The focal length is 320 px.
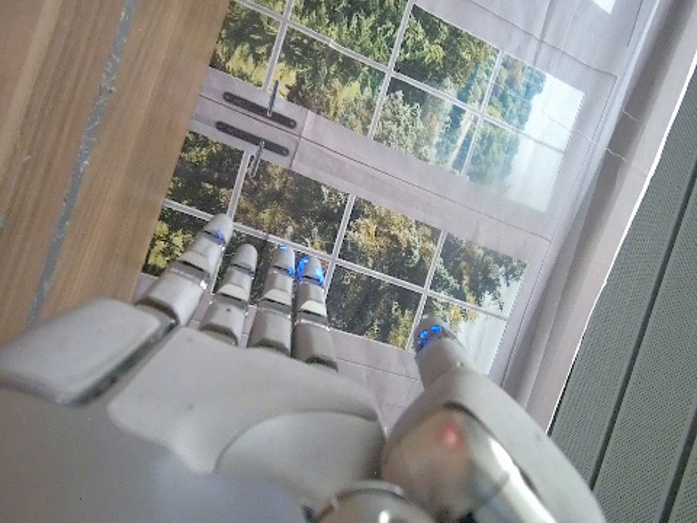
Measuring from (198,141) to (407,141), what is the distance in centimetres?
36.6

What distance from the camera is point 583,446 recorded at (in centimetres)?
126.1

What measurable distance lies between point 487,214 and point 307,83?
408mm

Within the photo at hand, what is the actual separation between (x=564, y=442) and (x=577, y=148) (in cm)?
110.8

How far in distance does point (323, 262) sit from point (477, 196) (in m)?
0.32

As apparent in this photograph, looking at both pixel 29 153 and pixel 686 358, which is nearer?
pixel 29 153

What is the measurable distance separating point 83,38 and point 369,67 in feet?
1.52

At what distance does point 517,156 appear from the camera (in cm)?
67.8

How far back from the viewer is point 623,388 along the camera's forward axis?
4.019 feet

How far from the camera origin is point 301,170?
1.856 feet

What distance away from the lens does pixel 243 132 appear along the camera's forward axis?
20.97 inches

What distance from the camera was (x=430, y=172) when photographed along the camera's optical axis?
2.078ft

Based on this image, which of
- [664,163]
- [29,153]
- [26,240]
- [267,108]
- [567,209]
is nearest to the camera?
[29,153]

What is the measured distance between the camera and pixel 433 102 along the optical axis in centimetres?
62.5

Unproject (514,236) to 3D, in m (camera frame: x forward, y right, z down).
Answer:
(0.690, 0.329, -0.046)

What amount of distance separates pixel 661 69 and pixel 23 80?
102.4 centimetres

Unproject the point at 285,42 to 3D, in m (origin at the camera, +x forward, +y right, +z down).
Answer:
(0.547, -0.108, -0.337)

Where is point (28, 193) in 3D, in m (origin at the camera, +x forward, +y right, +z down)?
(0.207, -0.223, -0.044)

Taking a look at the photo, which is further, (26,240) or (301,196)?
(301,196)

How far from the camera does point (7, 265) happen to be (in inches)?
8.18

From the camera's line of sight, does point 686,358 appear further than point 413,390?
Yes

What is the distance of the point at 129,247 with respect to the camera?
0.42m

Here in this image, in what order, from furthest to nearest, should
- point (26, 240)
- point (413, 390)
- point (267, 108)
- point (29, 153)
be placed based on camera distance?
point (413, 390) → point (267, 108) → point (26, 240) → point (29, 153)
